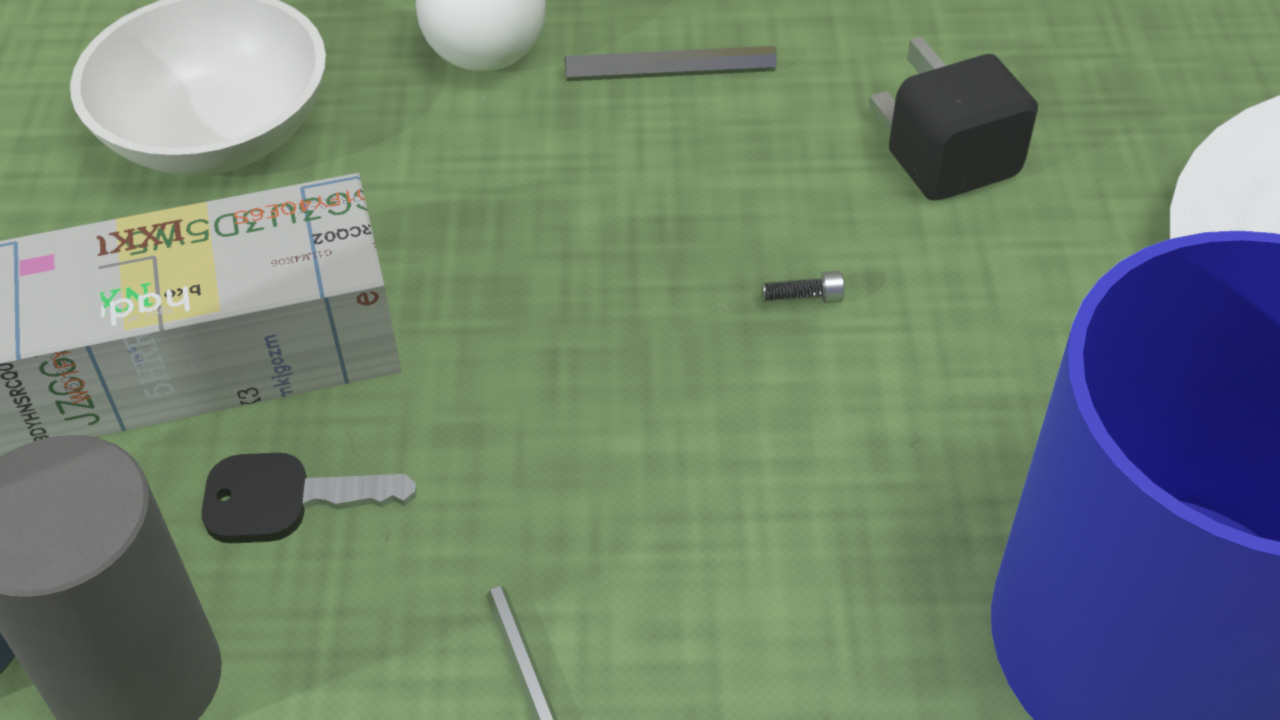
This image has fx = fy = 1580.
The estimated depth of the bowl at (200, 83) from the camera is 52.6 cm.
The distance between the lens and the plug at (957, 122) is 46.7 cm.
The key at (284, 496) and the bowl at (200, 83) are 17.5 cm apart.
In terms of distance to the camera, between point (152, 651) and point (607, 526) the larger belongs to point (607, 526).
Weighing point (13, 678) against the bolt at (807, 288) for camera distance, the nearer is point (13, 678).
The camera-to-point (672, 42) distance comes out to 54.3 cm.
